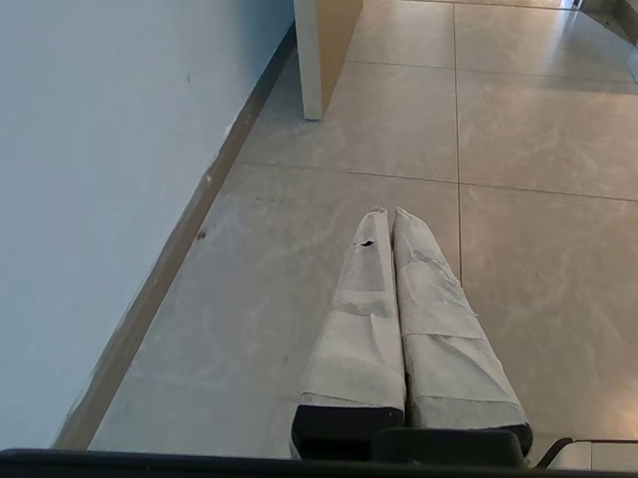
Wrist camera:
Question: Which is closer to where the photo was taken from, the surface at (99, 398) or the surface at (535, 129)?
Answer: surface at (99, 398)

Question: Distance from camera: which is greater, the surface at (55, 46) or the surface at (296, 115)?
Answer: surface at (296, 115)

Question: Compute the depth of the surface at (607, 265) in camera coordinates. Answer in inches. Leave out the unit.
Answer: 36.4

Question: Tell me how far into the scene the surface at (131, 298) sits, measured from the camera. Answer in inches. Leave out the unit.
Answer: 32.8

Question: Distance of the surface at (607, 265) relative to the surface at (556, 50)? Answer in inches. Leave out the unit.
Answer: 43.1

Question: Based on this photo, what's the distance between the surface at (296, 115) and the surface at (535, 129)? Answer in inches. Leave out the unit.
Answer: 29.2

